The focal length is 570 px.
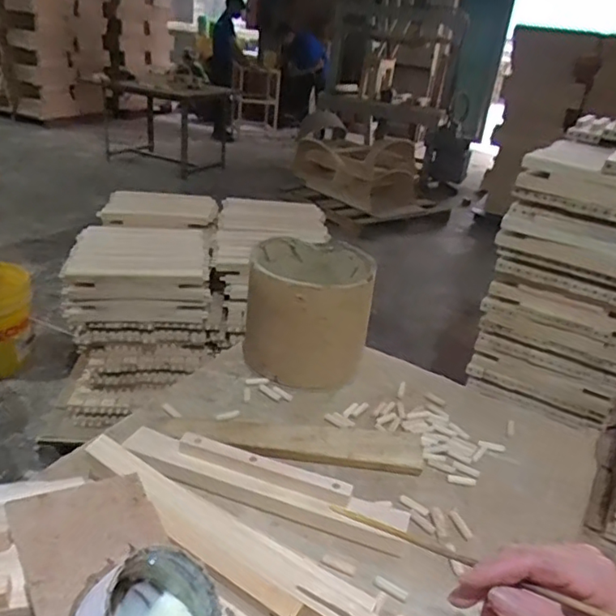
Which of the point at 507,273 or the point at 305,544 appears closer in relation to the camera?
the point at 305,544

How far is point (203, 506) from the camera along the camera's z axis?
1.956 ft

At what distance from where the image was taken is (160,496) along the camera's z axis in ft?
1.944

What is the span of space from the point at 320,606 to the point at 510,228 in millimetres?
1255

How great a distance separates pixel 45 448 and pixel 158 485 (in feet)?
4.583

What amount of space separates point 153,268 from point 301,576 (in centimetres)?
128.4

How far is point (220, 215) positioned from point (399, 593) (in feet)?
6.187

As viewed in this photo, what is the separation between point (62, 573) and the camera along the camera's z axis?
0.380 m

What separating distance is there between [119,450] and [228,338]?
1196mm

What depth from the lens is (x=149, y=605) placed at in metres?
0.401

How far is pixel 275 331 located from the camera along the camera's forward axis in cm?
88.7

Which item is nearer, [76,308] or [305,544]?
[305,544]

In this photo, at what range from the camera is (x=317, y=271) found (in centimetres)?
109.2

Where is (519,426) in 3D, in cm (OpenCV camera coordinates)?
(34.3, 19.2, 91.7)

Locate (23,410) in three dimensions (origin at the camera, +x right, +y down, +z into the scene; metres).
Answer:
(-1.079, 0.388, 2.146)

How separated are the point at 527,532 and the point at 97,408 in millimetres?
1458

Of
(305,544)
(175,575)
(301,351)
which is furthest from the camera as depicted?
(301,351)

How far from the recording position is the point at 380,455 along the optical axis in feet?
2.578

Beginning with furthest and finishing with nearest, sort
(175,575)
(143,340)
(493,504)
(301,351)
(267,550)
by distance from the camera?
1. (143,340)
2. (301,351)
3. (493,504)
4. (267,550)
5. (175,575)

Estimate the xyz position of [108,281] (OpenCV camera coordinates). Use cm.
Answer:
(-57.2, -7.5, 162.1)

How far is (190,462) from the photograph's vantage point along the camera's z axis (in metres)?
0.726

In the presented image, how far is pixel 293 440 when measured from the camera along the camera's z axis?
0.784 meters

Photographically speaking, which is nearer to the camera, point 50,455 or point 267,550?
point 267,550
